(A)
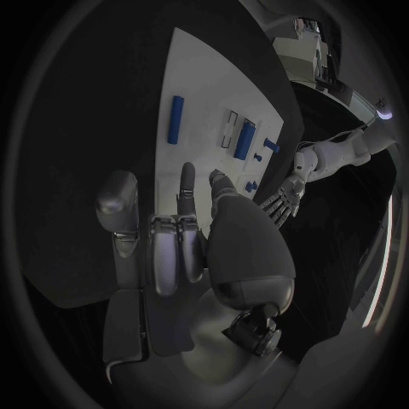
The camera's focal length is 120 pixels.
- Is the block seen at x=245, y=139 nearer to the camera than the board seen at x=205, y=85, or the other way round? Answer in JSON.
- {"estimate": "board"}
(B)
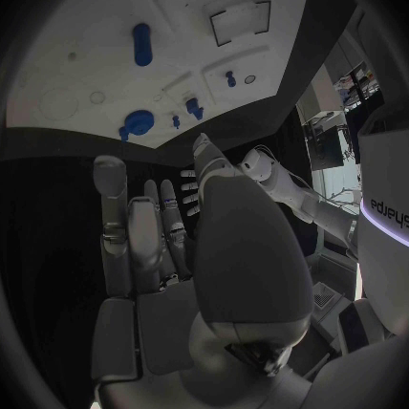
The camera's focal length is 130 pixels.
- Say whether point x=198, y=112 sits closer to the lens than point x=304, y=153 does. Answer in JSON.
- {"estimate": true}
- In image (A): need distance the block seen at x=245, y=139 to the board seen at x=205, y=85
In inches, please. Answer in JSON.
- {"estimate_in": 4.3}
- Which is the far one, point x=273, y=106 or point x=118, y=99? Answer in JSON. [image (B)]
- {"estimate": "point x=273, y=106"}
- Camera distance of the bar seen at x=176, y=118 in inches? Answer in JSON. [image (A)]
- {"estimate_in": 5.0}
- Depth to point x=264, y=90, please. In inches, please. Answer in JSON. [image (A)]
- {"estimate_in": 7.8}
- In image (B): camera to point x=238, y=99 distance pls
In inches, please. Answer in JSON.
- {"estimate_in": 10.2}
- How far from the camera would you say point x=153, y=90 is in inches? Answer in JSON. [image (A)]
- {"estimate_in": 4.2}
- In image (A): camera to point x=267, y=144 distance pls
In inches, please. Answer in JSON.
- {"estimate_in": 10.8}
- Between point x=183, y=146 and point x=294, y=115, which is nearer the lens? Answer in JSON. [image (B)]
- {"estimate": "point x=183, y=146"}
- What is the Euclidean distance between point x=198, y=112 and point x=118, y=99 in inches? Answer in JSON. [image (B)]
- {"estimate_in": 6.3}
